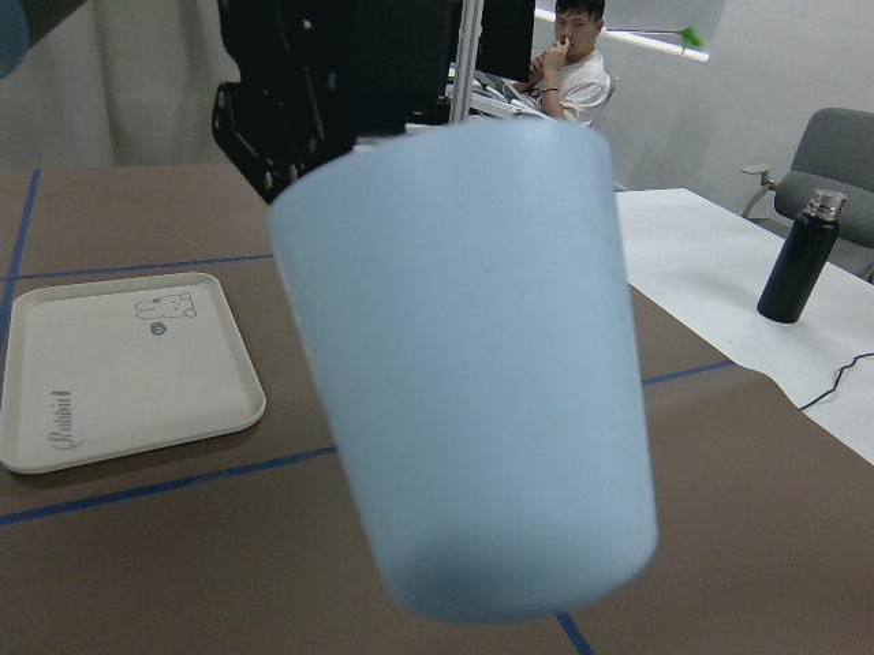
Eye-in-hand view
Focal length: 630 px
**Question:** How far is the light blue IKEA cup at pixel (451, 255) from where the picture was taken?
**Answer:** Around 14.4 centimetres.

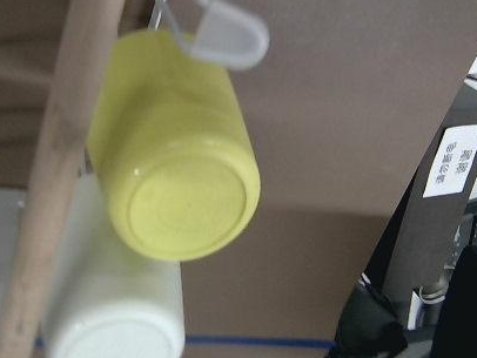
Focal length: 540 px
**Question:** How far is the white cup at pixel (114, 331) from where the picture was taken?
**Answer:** Around 21.7 centimetres.

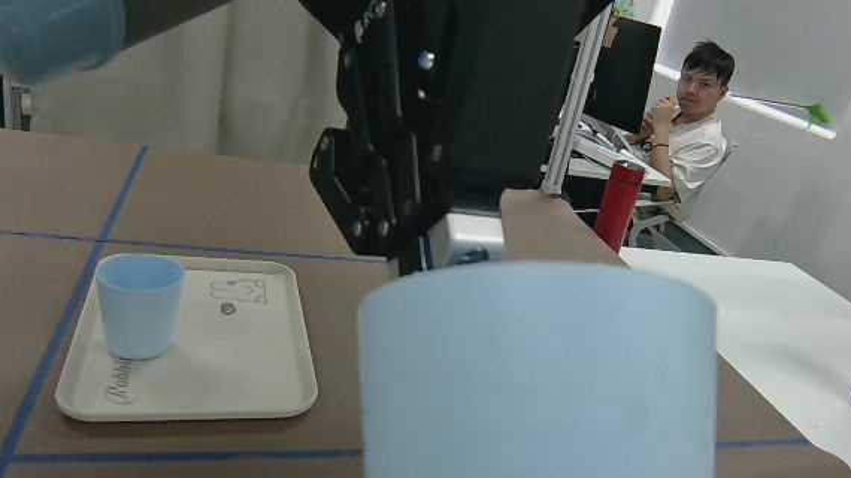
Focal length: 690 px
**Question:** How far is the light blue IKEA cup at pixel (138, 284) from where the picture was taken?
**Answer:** Around 69.5 centimetres.

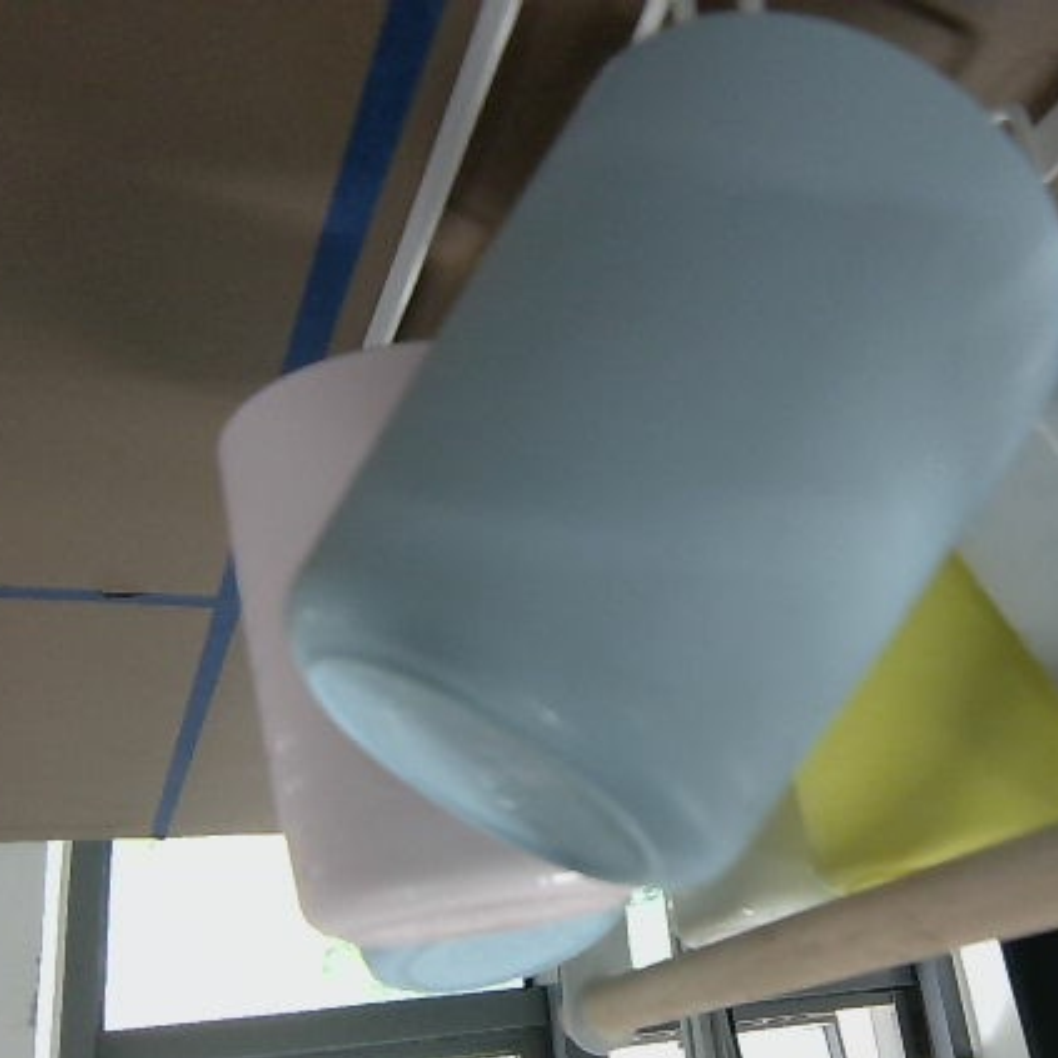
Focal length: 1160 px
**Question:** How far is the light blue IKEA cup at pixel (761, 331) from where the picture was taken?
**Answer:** Around 11.8 centimetres.

